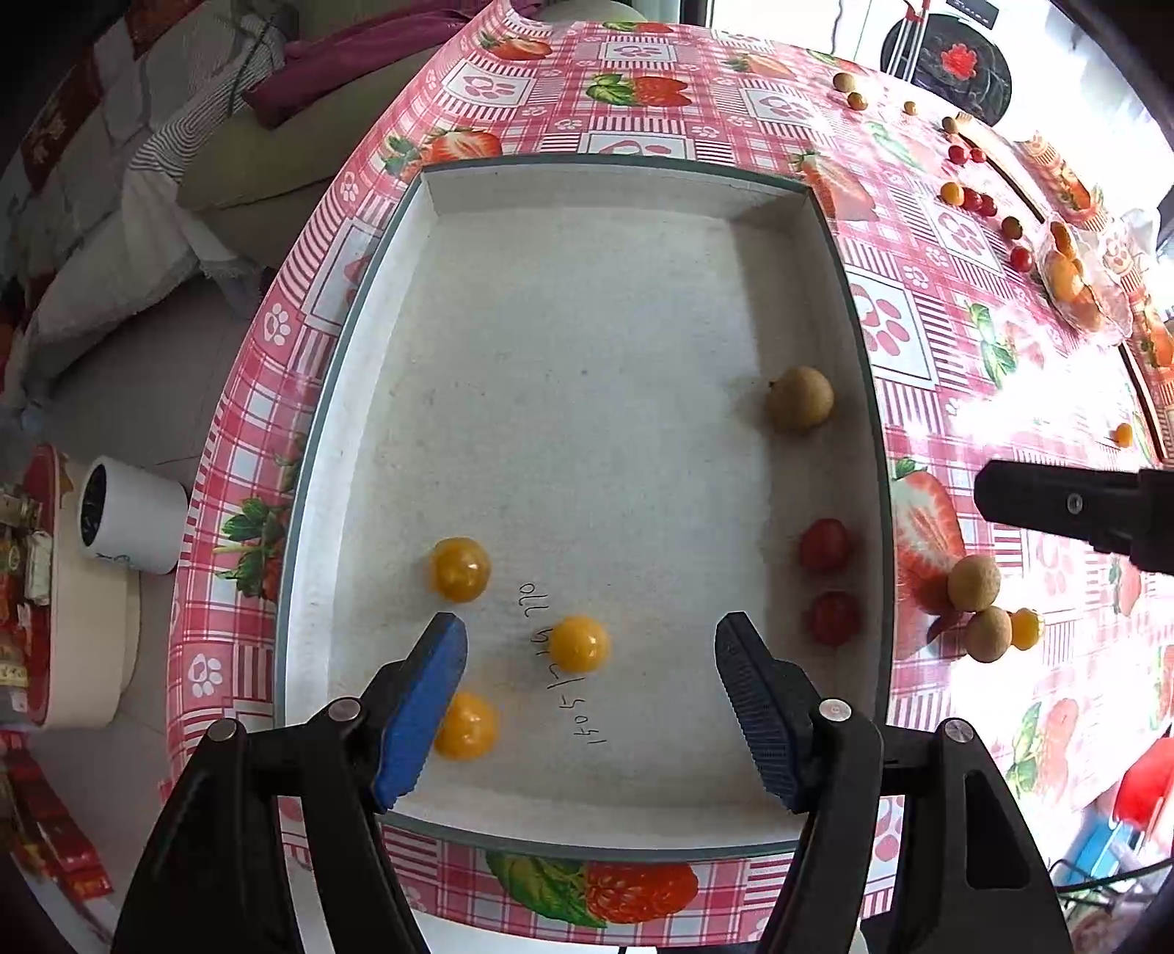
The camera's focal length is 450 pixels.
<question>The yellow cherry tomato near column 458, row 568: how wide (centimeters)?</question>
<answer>That'd be about 2.1 centimeters.</answer>
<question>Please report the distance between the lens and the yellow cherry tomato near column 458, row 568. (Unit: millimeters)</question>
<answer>Estimated at 143 millimeters.</answer>
